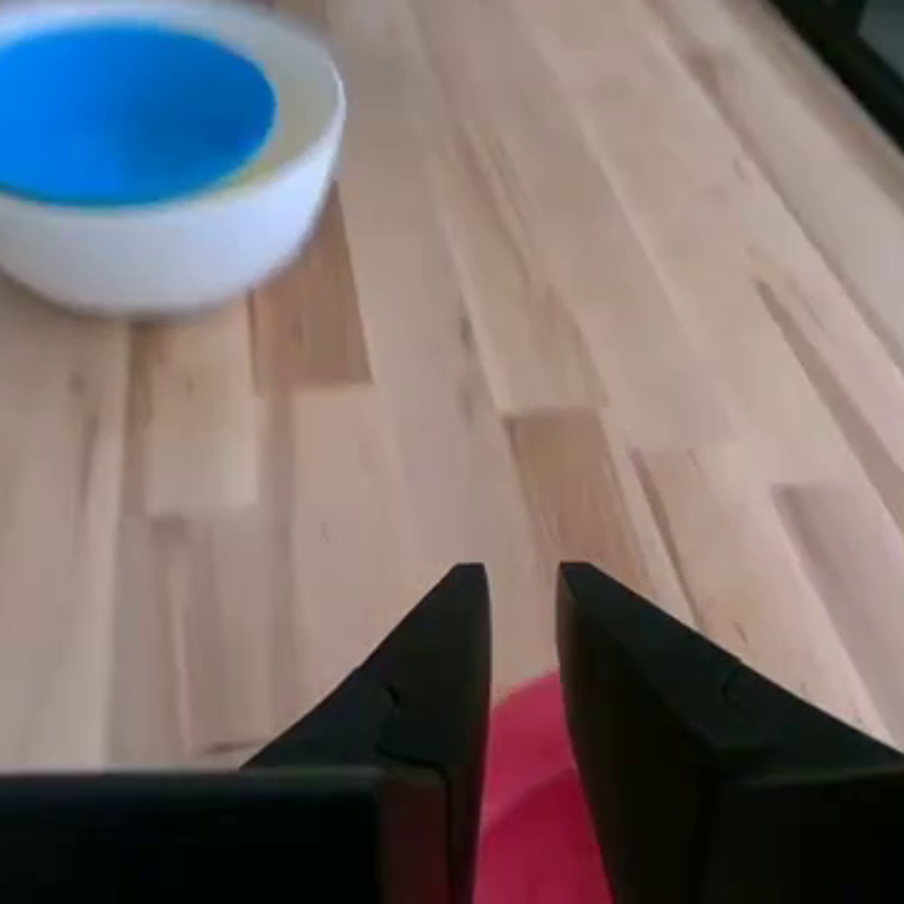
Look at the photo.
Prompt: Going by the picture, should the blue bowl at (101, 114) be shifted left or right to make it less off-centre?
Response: right

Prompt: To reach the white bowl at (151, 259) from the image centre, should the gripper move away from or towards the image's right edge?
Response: away from

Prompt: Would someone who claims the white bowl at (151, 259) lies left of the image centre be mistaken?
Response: no

